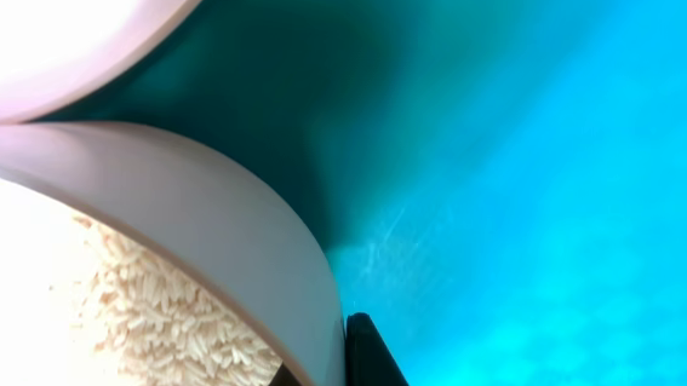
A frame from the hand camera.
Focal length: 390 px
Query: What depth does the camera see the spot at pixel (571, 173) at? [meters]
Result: Approx. 0.105 m
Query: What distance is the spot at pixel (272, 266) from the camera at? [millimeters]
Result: Approx. 73 mm
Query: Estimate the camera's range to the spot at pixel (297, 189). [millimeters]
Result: Approx. 107 mm
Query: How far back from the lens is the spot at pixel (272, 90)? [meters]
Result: Approx. 0.095 m
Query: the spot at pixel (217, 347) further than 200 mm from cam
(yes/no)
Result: No
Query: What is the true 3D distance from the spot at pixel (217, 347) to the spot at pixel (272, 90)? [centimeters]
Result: Approx. 6.8 cm
